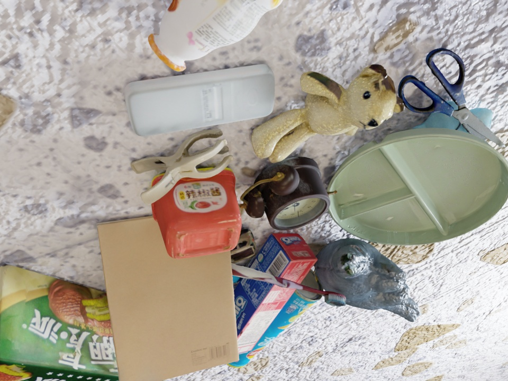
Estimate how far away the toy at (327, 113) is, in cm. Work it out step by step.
Opposite edges: (251, 133), (394, 83)
Actual size across the view ~ 15.2 cm
Apparent size = sqrt((394 - 251)**2 + (133 - 83)**2) = 151 px
Focal length ~ 490 px
Distance = focal length * actual size / apparent size = 490 * 15.2 / 151 = 49.3 cm
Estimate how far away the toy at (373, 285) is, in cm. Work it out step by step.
Opposite edges: (320, 250), (419, 314)
Actual size across the view ~ 17.4 cm
Apparent size = sqrt((419 - 320)**2 + (314 - 250)**2) = 118 px
Distance = focal length * actual size / apparent size = 490 * 17.4 / 118 = 72.3 cm
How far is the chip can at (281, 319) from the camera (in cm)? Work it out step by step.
Opposite edges: (316, 276), (235, 368)
Actual size across the view ~ 19.6 cm
Apparent size = sqrt((316 - 235)**2 + (368 - 276)**2) = 123 px
Distance = focal length * actual size / apparent size = 490 * 19.6 / 123 = 78.1 cm
